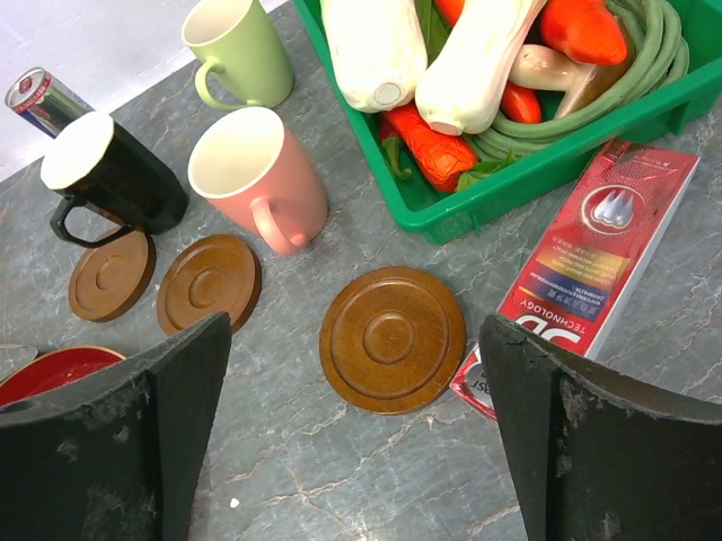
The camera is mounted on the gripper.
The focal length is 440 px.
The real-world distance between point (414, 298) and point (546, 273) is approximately 95 mm.
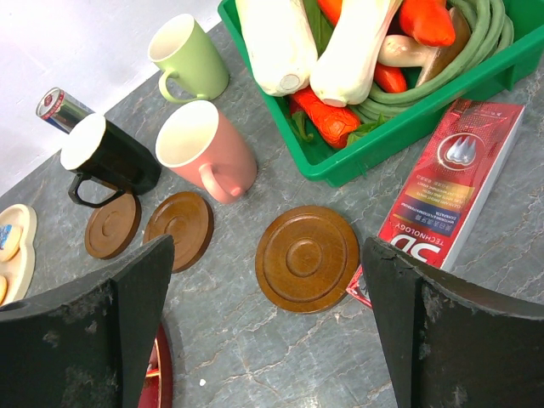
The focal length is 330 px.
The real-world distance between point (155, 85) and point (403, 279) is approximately 626 mm.
